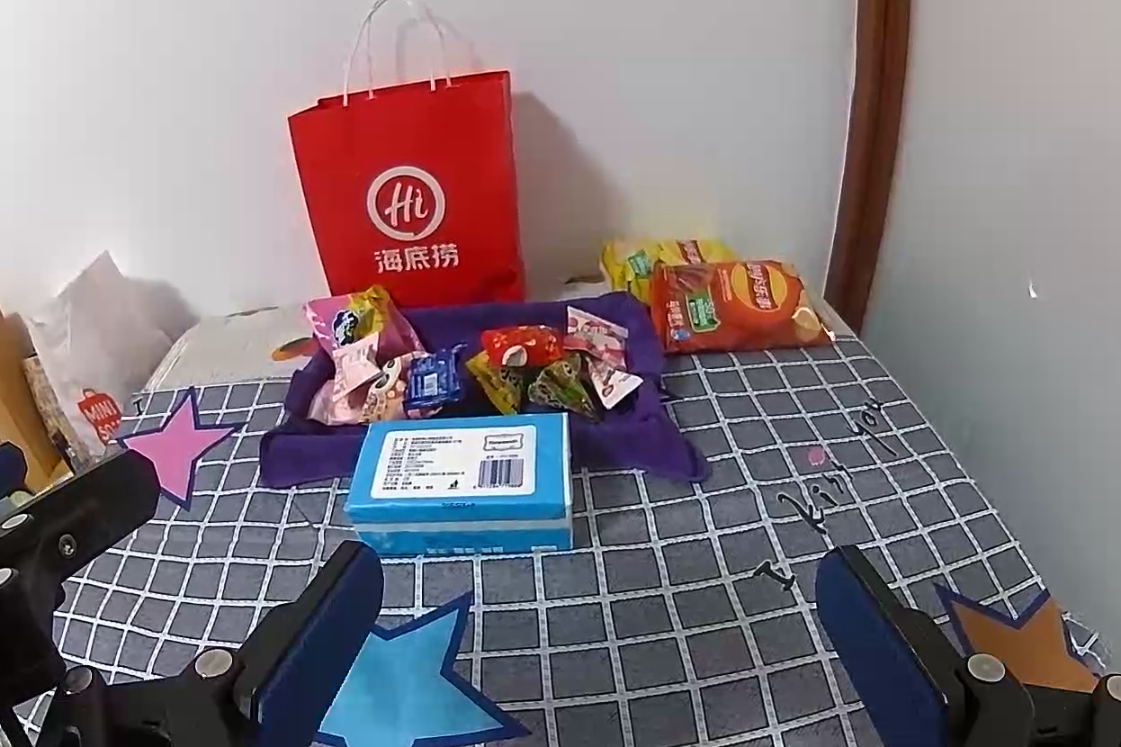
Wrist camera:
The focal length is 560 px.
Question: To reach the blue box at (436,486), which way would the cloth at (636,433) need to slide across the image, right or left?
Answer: Left.

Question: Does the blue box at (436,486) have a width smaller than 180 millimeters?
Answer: Yes.

